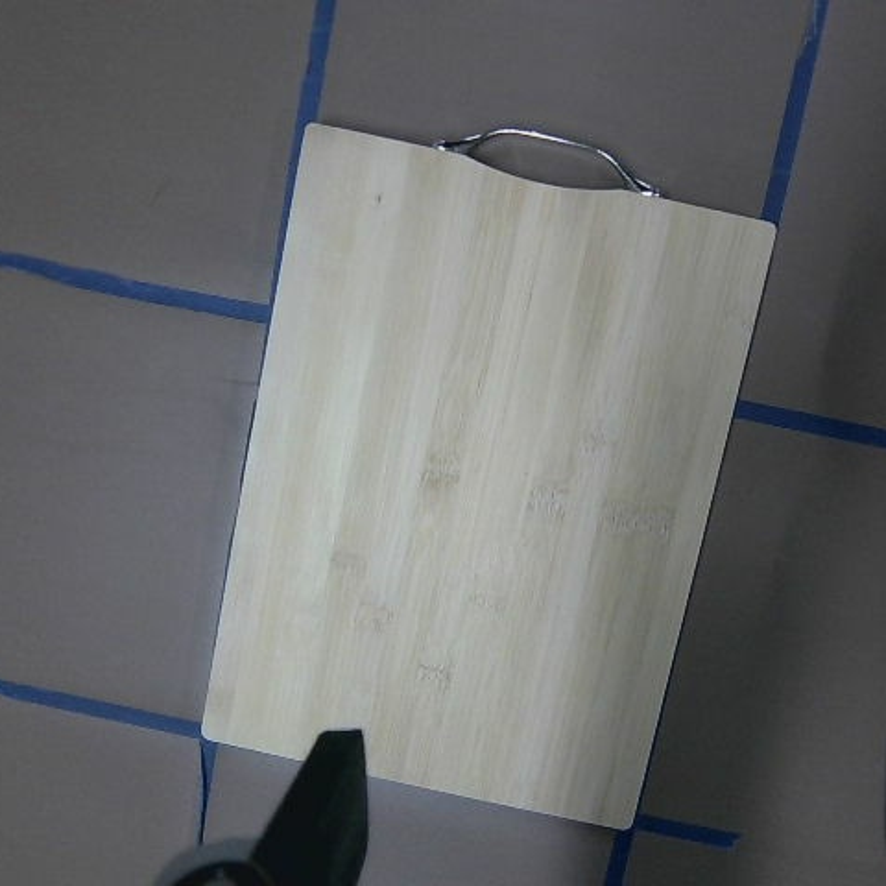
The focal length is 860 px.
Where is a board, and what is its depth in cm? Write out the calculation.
Location: (504, 355)
Edge pixels: (408, 783), (539, 184)
Size in pixels = √((539 − 408)² + (783 − 184)²) = 613 px
Actual size ≈ 32.5 cm
Depth = focal length × actual size / size in pixels = 860 × 32.5 / 613 = 45.6 cm
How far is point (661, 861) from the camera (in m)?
0.480
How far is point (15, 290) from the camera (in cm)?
45.3
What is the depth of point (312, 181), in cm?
43.3
